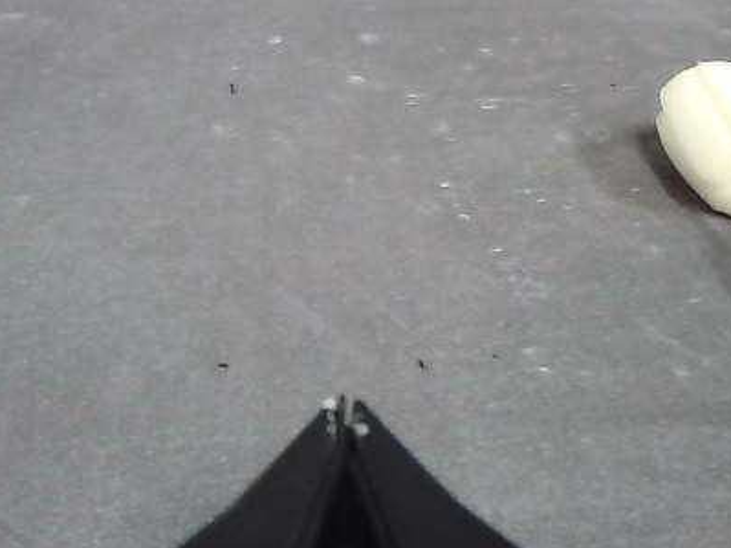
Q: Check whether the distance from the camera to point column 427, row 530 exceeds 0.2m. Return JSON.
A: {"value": false}
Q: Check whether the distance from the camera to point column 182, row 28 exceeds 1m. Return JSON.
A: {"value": false}
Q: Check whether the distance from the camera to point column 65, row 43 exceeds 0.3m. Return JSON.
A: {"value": true}
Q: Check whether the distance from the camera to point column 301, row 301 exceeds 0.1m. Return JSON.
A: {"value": true}
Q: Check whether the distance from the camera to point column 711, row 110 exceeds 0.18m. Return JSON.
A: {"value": true}
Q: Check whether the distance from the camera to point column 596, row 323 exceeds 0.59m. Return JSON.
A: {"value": false}
